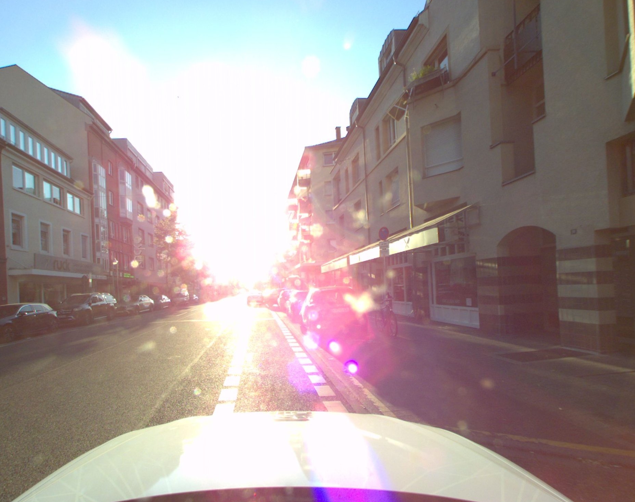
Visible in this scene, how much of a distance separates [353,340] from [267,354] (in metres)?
2.74

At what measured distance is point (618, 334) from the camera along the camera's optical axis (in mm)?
8717

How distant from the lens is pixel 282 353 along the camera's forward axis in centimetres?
788

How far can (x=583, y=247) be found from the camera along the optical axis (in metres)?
7.11

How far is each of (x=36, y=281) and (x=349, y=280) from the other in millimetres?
21019

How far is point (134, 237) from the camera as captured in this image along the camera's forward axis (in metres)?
35.7

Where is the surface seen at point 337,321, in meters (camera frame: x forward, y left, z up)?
(9.49, -0.50, -2.01)

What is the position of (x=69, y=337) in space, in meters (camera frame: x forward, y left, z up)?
(11.51, 9.57, -3.24)

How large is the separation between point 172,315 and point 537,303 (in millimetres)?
19481

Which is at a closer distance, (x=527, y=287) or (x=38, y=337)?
(x=527, y=287)

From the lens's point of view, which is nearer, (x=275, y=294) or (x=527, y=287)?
(x=527, y=287)

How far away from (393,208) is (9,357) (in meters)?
14.9

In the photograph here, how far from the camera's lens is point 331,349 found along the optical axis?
8.20 m

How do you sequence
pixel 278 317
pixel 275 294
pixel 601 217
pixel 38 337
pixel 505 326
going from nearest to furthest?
pixel 601 217 < pixel 505 326 < pixel 38 337 < pixel 278 317 < pixel 275 294

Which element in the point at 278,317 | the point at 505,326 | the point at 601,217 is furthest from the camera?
the point at 278,317

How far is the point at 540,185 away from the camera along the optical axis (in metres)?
8.11

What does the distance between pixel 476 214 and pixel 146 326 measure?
13.7m

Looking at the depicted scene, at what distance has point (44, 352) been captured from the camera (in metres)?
8.26

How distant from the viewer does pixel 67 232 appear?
2272cm

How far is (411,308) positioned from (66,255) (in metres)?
23.8

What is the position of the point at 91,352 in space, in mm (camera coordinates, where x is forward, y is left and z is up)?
(7923, 5975, -2619)

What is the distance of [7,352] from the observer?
857cm

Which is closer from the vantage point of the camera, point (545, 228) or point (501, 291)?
point (545, 228)
